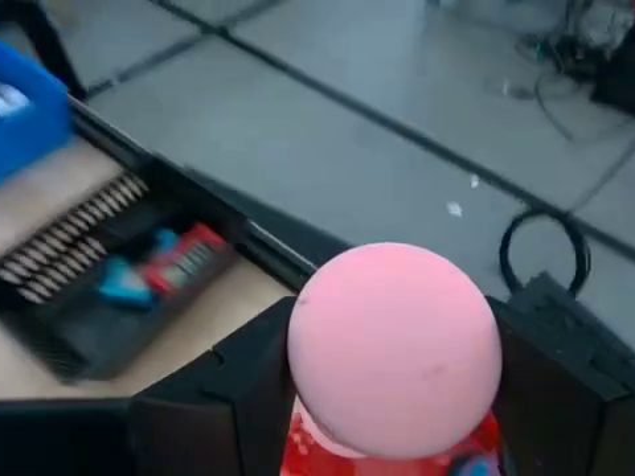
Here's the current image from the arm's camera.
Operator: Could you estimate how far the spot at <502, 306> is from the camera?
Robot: It's roughly 0.10 m from the lens.
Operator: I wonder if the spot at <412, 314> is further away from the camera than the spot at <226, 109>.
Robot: no
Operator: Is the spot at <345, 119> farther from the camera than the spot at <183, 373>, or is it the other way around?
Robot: I think the spot at <345, 119>.
